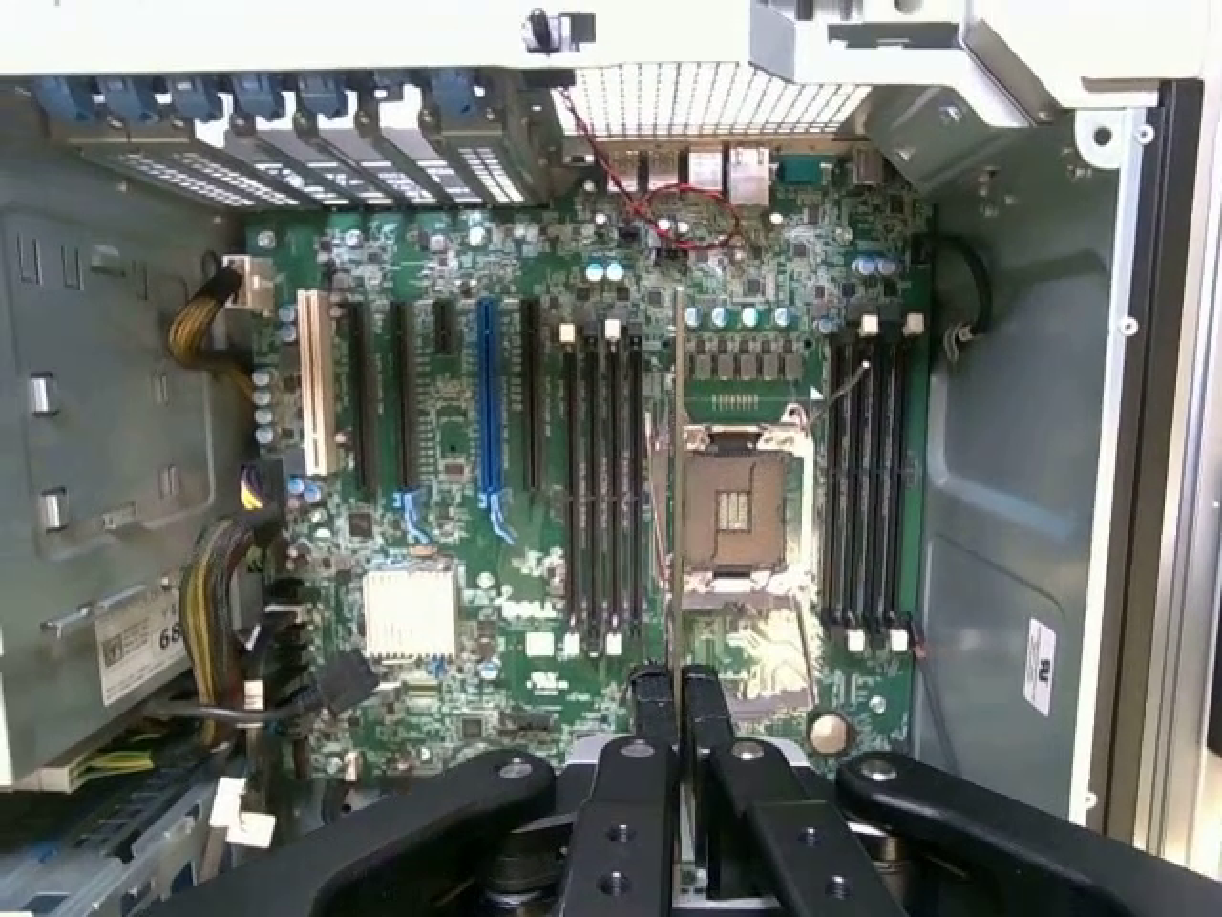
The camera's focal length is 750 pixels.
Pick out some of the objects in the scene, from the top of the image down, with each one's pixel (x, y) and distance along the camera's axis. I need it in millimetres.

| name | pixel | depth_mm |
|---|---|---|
| red wire | [640, 207] | 342 |
| black memory slot | [401, 314] | 348 |
| blue expansion slot | [487, 319] | 350 |
| black memory slot | [531, 333] | 350 |
| yellow black cable bundle | [188, 335] | 291 |
| black memory slot | [361, 365] | 352 |
| black memory slot | [898, 365] | 348 |
| black memory slot | [871, 384] | 352 |
| black memory slot | [636, 386] | 353 |
| black memory slot | [856, 413] | 350 |
| black memory slot | [617, 453] | 358 |
| green motherboard | [526, 457] | 356 |
| black memory slot | [594, 516] | 363 |
| CPU socket | [747, 518] | 361 |
| black memory slot | [883, 520] | 360 |
| black memory slot | [842, 535] | 362 |
| black memory slot | [831, 593] | 362 |
| black memory slot | [577, 598] | 367 |
| yellow black cable bundle | [210, 642] | 295 |
| black cable connector | [348, 679] | 320 |

